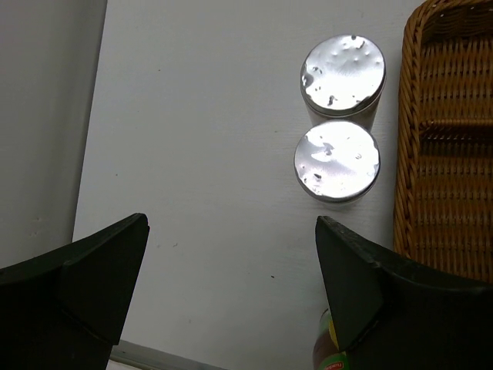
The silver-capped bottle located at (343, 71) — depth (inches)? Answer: 8.3
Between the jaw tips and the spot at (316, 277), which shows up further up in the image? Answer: The jaw tips.
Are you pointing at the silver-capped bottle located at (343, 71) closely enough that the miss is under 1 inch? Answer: No.
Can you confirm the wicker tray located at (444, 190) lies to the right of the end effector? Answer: Yes.
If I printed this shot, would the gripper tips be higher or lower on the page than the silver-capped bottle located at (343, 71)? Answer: Lower.
